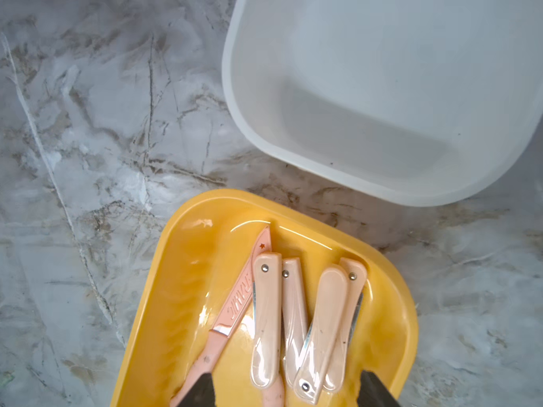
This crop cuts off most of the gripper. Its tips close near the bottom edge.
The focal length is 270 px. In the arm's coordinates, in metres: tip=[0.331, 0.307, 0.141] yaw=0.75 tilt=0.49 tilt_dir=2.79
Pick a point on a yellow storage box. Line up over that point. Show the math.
Yellow storage box: pixel (144, 329)
Going straight down, the gripper lands at: (323, 306)
Offset right in the image: about -0.120 m
Offset up in the image: about -0.013 m
Image right, in the arm's axes = (cos(yaw), sin(yaw)) = (cos(0.75), sin(0.75)) = (0.732, 0.682)
Image up, in the arm's axes = (-sin(yaw), cos(yaw)) = (-0.682, 0.732)
Move = offset right * image right + offset up * image up = -0.120 * (0.732, 0.682) + (-0.013) * (-0.682, 0.732) = (-0.079, -0.091) m
Target = tip + move = (0.331, 0.307) + (-0.079, -0.091) = (0.252, 0.216) m
Length of the move = sqrt((-0.079)^2 + (-0.091)^2) = 0.121 m
Lined up already (within 0.02 m)? 0.121 >= 0.02, so no
